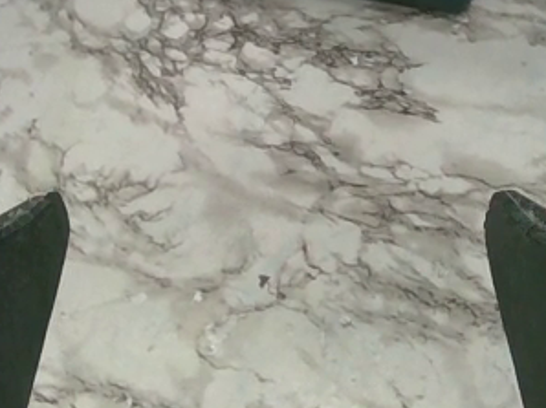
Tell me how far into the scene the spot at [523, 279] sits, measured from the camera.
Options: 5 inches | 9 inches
5 inches
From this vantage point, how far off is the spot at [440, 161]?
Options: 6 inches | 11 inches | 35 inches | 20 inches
20 inches
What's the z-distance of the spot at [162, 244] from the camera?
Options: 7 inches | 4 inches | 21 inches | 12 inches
21 inches
